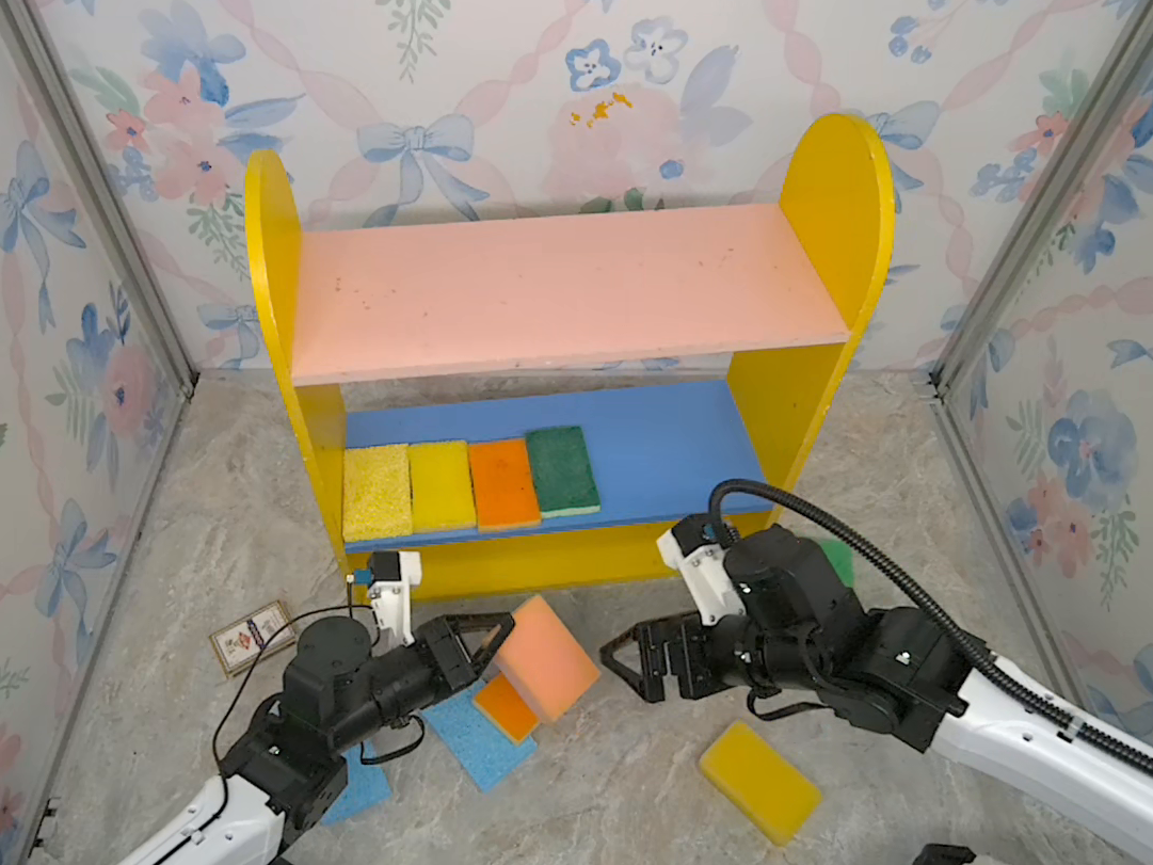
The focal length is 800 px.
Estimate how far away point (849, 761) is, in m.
0.867
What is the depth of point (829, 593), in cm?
56.1
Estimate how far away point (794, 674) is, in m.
0.593
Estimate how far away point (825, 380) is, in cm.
74.9
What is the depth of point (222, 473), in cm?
111.7
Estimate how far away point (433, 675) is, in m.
0.702
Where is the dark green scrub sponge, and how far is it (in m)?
(564, 486), 0.898 m
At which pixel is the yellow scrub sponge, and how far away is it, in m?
(441, 483), 0.901 m
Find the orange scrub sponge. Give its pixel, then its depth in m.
(503, 483), 0.908 m
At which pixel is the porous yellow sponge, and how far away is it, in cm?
(377, 480), 90.8 cm
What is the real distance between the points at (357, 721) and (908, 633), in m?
0.427
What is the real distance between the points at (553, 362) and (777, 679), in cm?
31.2
